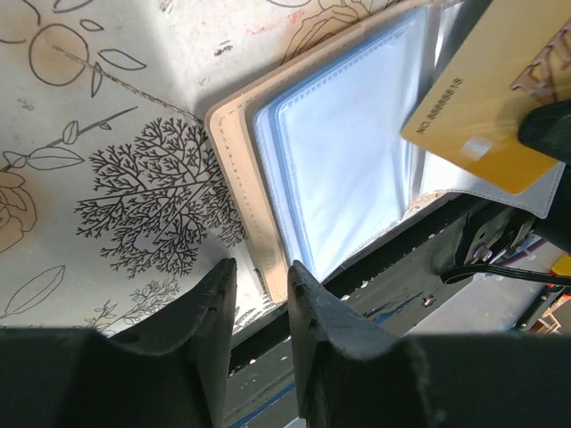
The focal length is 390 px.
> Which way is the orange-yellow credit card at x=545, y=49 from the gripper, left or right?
right
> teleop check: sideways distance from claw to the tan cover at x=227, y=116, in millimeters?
8 left
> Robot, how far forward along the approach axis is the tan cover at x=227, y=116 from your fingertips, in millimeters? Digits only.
8
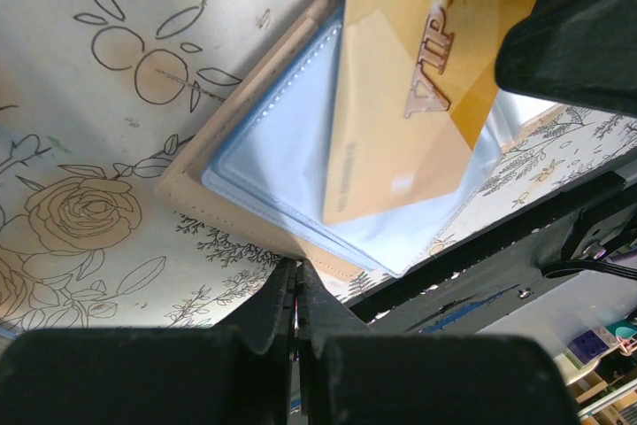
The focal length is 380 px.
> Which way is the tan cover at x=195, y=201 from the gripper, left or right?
left
